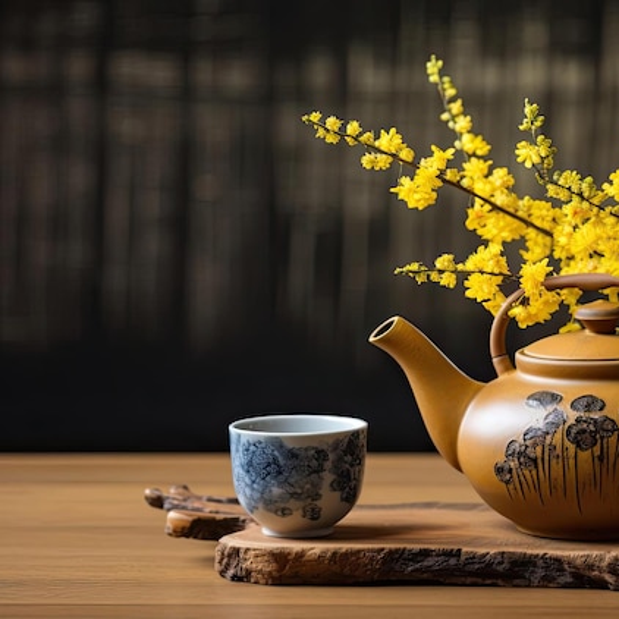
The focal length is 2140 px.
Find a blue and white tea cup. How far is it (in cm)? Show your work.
Location: (298, 470)
Edges: (233, 475), (364, 465)
Span in the image = √((364 - 233)² + (475 - 465)²) = 131 px
Real span ≈ 6.8 cm
Distance from the camera = focal length × real span / span in the image = 2140 × 6.8 / 131 = 111.1 cm
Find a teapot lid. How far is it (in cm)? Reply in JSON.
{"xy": [602, 349], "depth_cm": 111.1}
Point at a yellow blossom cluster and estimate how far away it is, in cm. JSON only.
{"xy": [606, 229], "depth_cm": 112.9}
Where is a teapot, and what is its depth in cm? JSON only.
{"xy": [581, 423], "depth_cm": 108.3}
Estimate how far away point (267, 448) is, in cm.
110.1
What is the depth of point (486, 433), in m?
1.108
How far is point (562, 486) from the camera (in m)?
1.083
